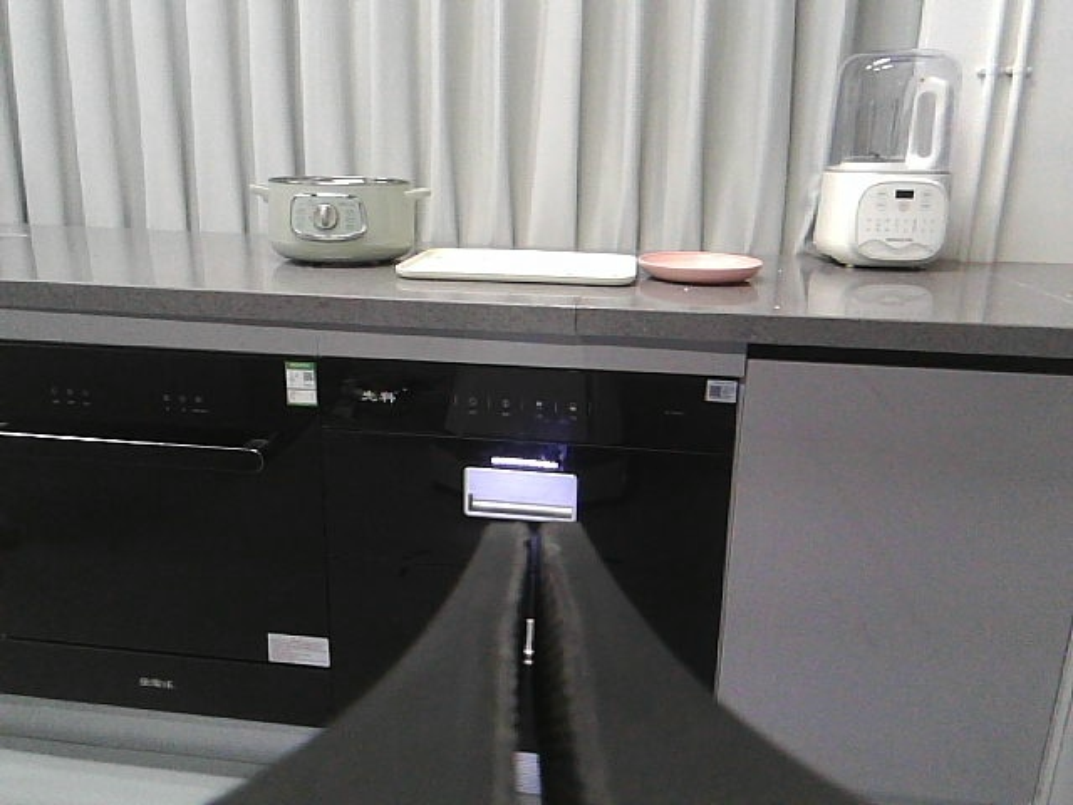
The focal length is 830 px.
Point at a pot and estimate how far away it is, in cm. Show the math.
Pixel: (326, 218)
Opposite edges: (269, 219), (414, 219)
Size in the image = 414 - 269 = 145 px
Real size ≈ 23.9 cm
Depth = focal length · real size / size in the image = 830 · 23.9 / 145 = 136.8 cm
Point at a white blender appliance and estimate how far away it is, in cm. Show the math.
Pixel: (884, 188)
Opposite edges: (877, 265), (895, 53)
Size in the image = √((895 - 877)² + (265 - 53)²) = 213 px
Real size ≈ 36.0 cm
Depth = focal length · real size / size in the image = 830 · 36.0 / 213 = 140.3 cm
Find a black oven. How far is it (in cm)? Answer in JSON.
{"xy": [165, 571], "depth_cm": 131.3}
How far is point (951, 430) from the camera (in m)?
1.09
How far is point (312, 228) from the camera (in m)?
1.34
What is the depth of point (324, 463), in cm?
123.1
